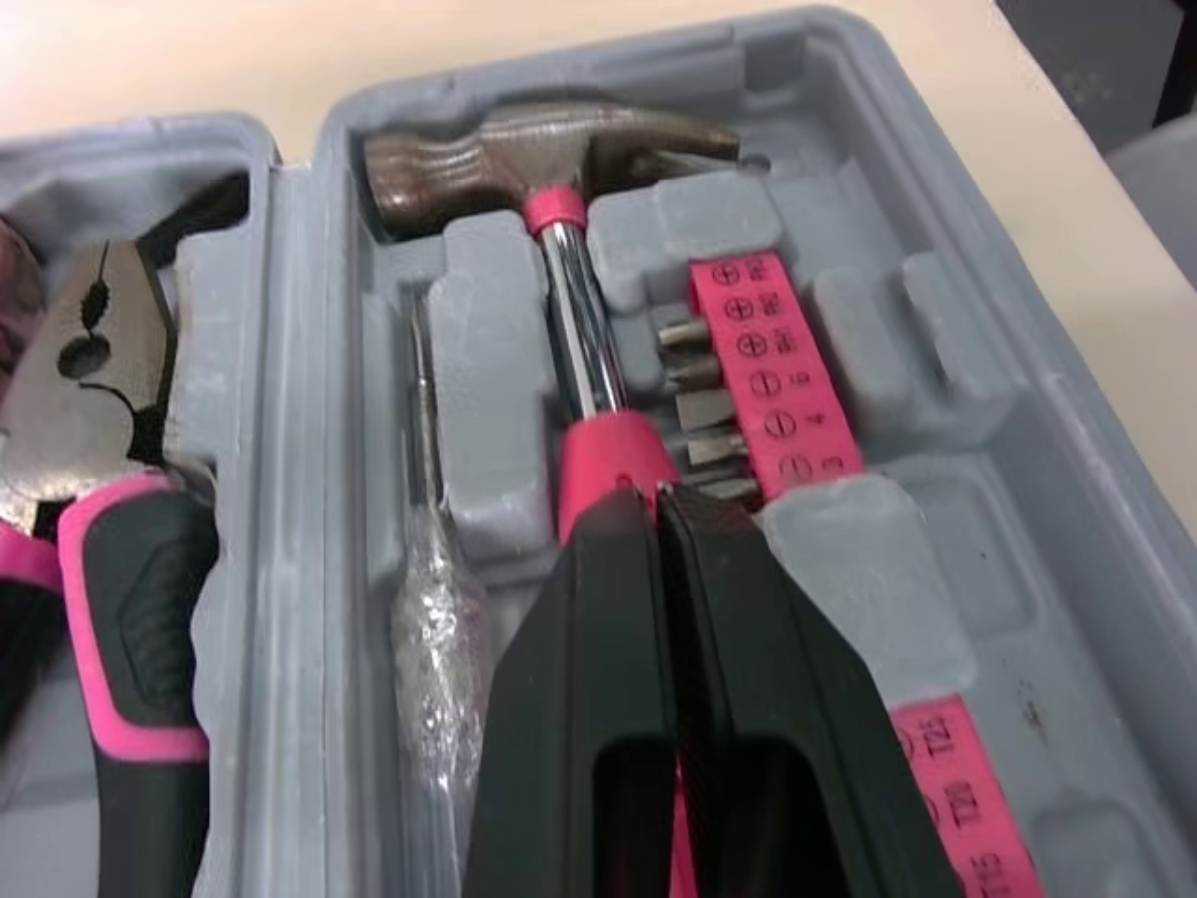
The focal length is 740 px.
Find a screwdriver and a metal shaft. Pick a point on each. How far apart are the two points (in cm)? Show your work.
Screwdriver: pixel (438, 612), depth ≈ 11.0 cm
Metal shaft: pixel (591, 382), depth ≈ 12.3 cm
Offset in the image plane ≈ 4.2 cm
Depth offset = 12.3 - 11.0 = 1.3 cm
Total distance = sqrt(offset in the image plane^2 + depth offset^2) = sqrt(4.2^2 + 1.3^2) = 4.4 cm
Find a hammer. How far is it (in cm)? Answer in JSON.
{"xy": [537, 159], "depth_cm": 14.6}
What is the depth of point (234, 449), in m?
0.118
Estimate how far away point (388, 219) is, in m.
0.147
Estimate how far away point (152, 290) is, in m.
0.140
